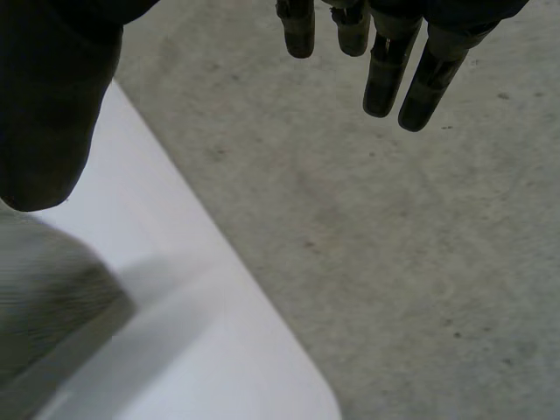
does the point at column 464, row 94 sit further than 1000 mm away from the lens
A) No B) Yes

A

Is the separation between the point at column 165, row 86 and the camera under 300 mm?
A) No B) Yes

A

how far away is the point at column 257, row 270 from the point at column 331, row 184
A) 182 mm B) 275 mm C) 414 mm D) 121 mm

A

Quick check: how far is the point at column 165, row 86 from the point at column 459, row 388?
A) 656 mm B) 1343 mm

A

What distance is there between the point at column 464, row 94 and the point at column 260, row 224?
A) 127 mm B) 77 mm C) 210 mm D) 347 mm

D

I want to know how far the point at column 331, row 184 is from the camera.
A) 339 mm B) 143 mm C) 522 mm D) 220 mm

C

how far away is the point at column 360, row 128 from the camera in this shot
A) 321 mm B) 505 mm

B

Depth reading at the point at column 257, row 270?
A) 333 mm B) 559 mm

B

